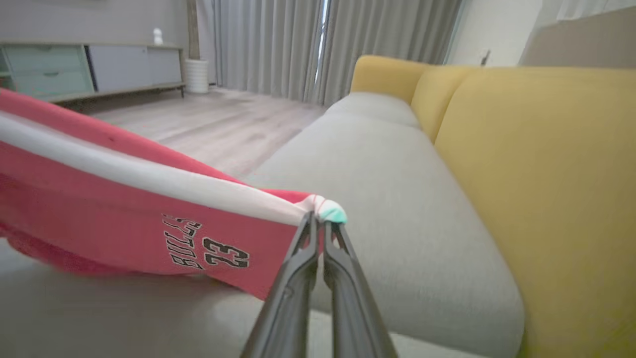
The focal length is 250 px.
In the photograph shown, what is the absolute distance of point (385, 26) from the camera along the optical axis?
2.787 m

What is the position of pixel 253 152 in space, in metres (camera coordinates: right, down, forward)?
(-0.417, -0.298, 1.558)

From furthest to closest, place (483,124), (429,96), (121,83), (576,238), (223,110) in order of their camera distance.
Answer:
(223,110) > (121,83) > (429,96) > (483,124) > (576,238)

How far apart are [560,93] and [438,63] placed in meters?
2.905

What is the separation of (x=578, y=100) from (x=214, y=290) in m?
0.664

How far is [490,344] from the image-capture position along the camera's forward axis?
0.341 metres

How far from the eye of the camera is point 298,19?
294.9 cm

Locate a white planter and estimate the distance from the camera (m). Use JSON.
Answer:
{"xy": [197, 74], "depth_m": 2.744}

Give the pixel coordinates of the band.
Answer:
(148, 176)

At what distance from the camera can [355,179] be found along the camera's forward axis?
559 millimetres

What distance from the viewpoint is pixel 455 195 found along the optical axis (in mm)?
597

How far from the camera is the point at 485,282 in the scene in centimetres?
36.7

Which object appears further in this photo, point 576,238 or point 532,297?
point 532,297

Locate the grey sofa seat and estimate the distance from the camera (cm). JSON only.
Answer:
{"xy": [397, 199], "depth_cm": 51.0}

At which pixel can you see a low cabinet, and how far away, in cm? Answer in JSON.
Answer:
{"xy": [90, 67], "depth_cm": 163.5}

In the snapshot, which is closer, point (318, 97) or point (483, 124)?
point (483, 124)

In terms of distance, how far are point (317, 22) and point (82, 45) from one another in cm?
237.6

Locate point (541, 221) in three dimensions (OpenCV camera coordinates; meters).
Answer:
(0.386, 0.038, 0.412)

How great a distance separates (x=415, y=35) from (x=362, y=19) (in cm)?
63.7

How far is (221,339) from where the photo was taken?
0.216m

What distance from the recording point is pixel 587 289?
30.8 centimetres

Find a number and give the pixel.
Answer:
[208,251]
